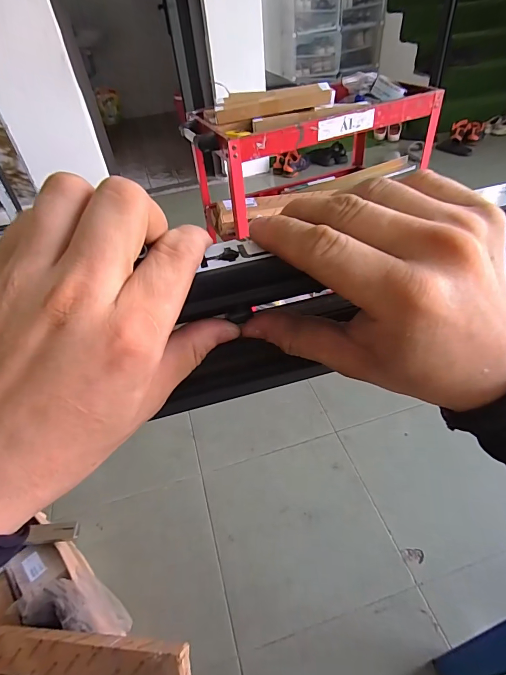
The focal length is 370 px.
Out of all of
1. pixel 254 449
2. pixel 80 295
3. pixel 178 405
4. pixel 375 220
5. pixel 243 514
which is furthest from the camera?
pixel 254 449

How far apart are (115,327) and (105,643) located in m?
0.70

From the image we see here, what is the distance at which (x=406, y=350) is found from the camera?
0.520ft

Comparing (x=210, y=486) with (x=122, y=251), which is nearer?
(x=122, y=251)

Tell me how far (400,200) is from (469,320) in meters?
0.06

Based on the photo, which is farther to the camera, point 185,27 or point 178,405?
point 185,27

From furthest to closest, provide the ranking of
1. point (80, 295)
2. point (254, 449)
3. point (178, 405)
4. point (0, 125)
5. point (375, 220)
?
point (0, 125) → point (254, 449) → point (178, 405) → point (375, 220) → point (80, 295)

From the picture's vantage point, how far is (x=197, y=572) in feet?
2.86

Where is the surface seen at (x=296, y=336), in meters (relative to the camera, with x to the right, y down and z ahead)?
(0.022, -0.001, 0.186)

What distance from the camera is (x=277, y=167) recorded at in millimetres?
2713

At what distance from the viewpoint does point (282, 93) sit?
105.5cm

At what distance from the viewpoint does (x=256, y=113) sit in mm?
1052

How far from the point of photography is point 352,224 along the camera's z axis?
0.16 metres

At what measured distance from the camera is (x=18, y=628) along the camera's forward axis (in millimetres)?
662

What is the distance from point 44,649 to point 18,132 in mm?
2548

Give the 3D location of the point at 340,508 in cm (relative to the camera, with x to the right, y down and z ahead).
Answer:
(22.1, 43.0, 93.6)

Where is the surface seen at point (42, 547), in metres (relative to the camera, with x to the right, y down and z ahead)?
(-0.439, 0.436, 0.776)

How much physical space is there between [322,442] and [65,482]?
3.297ft

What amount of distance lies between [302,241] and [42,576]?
0.88m

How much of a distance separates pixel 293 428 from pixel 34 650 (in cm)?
74.3

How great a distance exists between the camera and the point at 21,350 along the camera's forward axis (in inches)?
5.16

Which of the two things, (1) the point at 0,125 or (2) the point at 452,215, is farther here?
(1) the point at 0,125

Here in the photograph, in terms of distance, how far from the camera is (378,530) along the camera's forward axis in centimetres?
89.0
